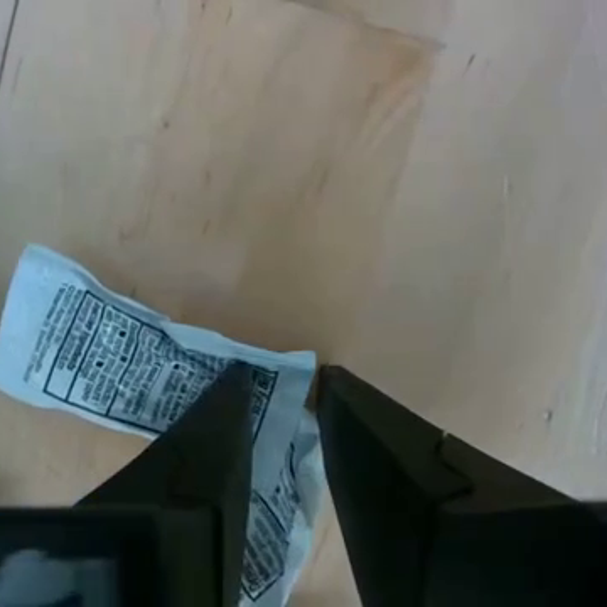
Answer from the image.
Left or right of the gripper: the white packet near 105,358? Left
In the wrist cam view, is the white packet near 105,358 up or down from where the gripper points, and by how much? 0.9 centimetres up
